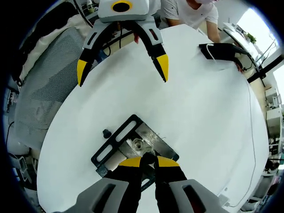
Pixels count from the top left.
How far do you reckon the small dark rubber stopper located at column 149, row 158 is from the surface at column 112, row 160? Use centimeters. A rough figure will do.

Approx. 8 centimeters.

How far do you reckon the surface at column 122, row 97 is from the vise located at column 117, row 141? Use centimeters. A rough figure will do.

Approx. 10 centimeters.

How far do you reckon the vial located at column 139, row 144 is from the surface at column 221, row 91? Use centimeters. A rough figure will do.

Approx. 28 centimeters.

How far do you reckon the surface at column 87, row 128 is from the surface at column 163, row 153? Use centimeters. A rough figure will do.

Approx. 17 centimeters.

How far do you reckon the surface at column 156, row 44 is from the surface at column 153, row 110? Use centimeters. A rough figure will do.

Approx. 13 centimeters.

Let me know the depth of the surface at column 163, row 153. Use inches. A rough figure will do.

Approx. 6 inches.

